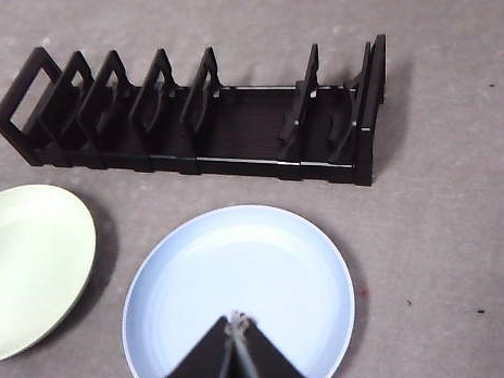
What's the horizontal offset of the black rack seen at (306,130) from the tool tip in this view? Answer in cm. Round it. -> It comes to 7 cm to the right.
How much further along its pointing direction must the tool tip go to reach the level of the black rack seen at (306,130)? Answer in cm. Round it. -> 40 cm more.
